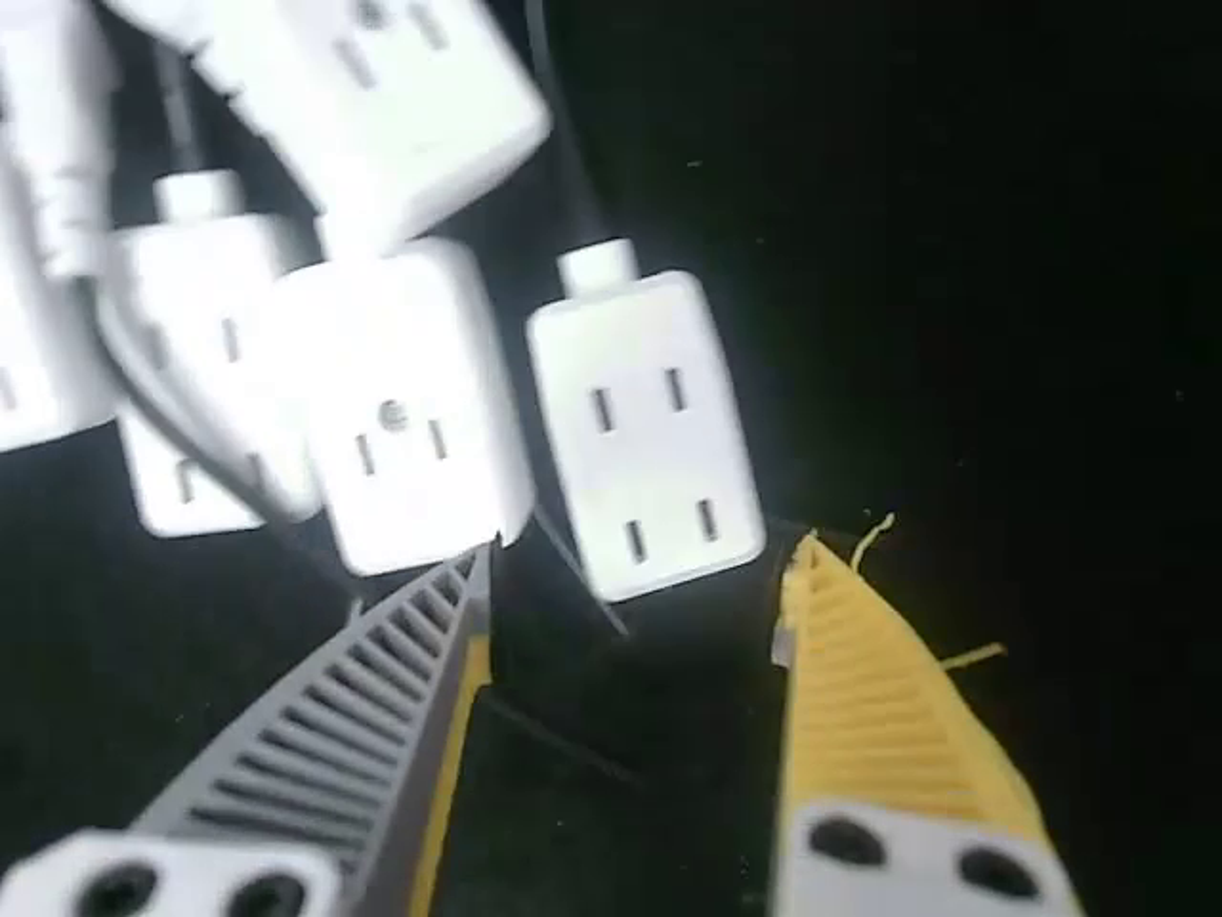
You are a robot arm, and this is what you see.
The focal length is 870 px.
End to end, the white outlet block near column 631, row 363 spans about 6 centimetres.
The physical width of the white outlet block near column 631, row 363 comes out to 3 centimetres.
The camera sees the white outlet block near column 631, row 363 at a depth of 14 centimetres.
